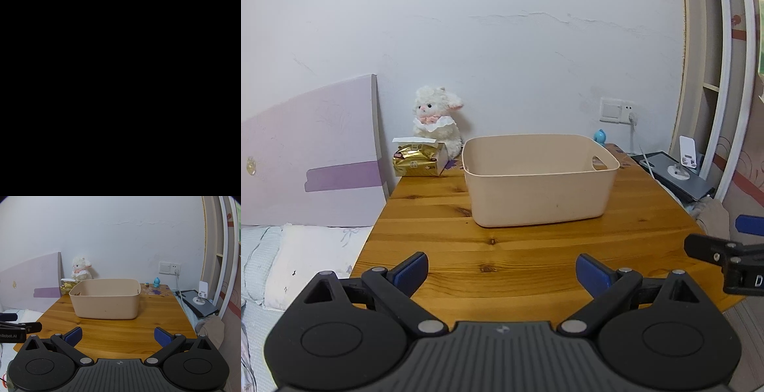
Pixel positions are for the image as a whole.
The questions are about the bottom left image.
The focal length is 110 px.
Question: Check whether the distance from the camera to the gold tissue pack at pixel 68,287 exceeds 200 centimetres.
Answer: no

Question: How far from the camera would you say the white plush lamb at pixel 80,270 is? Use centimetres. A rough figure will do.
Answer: 75

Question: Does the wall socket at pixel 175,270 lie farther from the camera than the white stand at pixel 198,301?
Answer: yes

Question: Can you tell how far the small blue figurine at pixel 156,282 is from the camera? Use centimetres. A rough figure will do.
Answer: 76

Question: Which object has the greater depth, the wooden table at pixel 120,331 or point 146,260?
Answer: point 146,260

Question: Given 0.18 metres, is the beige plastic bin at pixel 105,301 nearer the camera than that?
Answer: no

